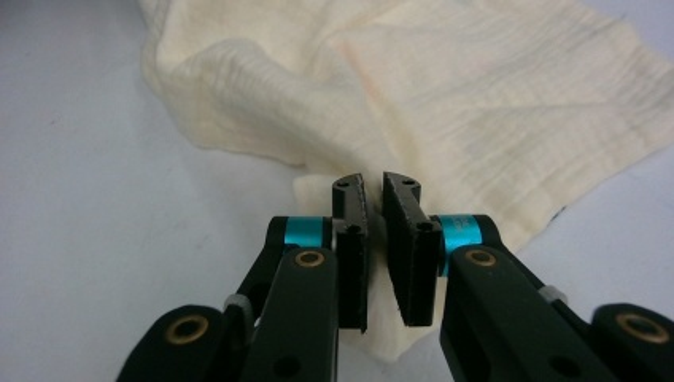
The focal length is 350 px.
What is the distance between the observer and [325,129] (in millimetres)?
144

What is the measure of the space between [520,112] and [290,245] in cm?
16.6

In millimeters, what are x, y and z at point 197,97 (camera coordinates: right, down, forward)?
(-70, -48, 175)

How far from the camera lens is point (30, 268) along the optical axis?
0.16 metres

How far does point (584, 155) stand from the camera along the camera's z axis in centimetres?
17.4

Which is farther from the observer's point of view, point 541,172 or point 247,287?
point 541,172

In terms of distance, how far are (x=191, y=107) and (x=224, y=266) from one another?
8.6 centimetres

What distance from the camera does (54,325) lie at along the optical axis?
148 mm

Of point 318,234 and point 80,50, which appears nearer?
point 318,234

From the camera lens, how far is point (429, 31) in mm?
211

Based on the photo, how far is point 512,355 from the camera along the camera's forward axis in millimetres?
47

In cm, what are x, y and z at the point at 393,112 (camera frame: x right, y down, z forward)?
(3.1, -4.2, 18.4)

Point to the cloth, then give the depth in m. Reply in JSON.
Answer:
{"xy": [507, 102], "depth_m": 0.193}

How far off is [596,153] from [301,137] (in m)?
0.15

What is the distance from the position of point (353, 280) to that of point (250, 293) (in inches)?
0.92

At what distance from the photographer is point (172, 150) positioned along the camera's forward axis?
0.626 feet

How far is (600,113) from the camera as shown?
185mm

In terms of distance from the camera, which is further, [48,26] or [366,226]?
[48,26]
